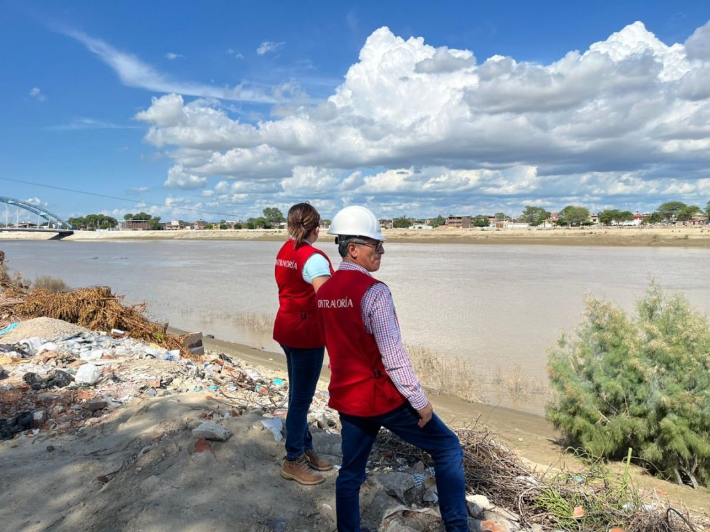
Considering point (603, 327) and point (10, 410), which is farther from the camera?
point (603, 327)

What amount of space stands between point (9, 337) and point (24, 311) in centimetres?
222

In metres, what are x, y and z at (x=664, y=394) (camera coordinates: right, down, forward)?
(3.38, 1.40, 5.64)

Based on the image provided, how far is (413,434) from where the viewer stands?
8.84ft

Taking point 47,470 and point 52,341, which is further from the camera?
point 52,341

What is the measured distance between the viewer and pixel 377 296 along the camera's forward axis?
2.55m

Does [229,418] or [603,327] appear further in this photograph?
[603,327]

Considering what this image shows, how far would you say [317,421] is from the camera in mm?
5031

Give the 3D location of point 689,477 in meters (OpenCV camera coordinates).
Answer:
(3.78, 2.40, 5.84)

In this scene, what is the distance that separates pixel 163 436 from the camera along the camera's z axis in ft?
13.7

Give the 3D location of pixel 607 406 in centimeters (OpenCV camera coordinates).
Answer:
(300, 166, 612)

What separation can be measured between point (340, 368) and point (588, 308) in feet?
16.2

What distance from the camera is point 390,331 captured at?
2.55 metres

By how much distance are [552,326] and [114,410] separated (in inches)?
475

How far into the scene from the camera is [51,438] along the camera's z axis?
4.69 m

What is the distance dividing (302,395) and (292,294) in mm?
698

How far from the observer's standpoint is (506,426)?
23.9 feet

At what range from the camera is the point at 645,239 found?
52.0m

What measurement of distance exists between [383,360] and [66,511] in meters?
2.48

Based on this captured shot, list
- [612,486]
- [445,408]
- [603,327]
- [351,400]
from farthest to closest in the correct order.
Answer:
[445,408], [603,327], [612,486], [351,400]

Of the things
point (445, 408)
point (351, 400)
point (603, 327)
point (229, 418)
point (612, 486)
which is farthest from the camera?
point (445, 408)

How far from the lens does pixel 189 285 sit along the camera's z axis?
80.5 feet

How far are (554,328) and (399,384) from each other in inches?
501
